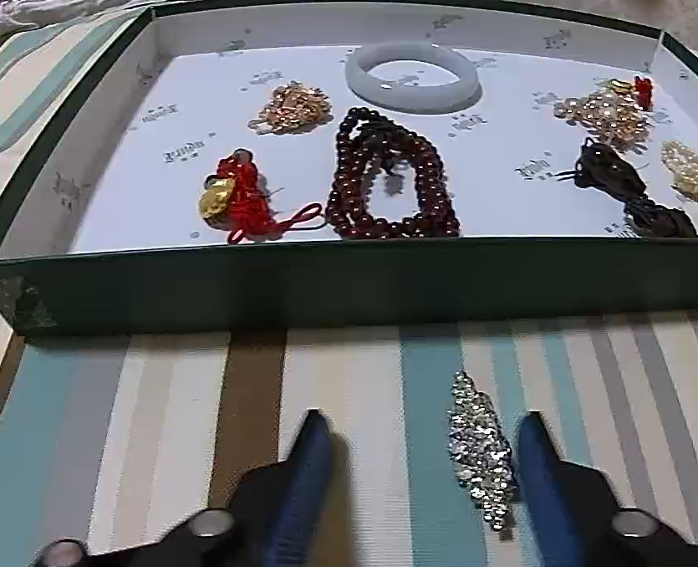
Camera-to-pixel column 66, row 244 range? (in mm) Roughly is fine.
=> 174 millimeters
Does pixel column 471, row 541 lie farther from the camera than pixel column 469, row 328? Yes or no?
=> No
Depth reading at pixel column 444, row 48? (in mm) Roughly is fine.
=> 266 millimeters
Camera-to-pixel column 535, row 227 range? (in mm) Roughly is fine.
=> 181 millimeters
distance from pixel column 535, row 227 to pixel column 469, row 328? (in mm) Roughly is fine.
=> 56 millimeters
